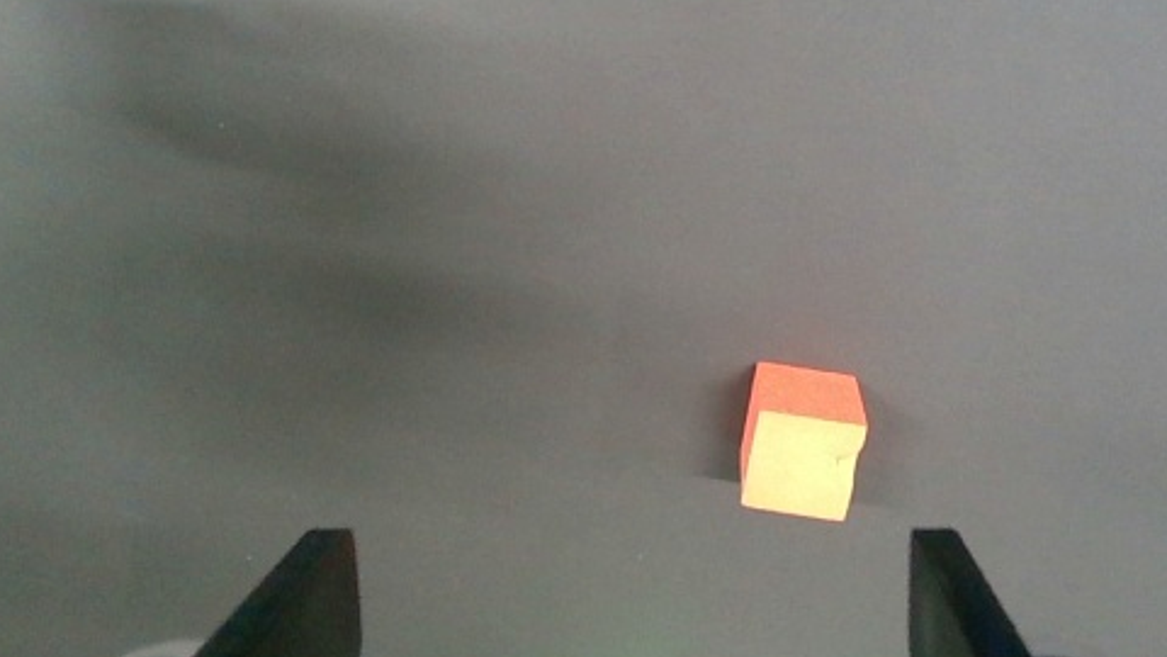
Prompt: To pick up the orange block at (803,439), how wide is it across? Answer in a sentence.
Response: The real width of the orange block at (803,439) is roughly 2.5 in.

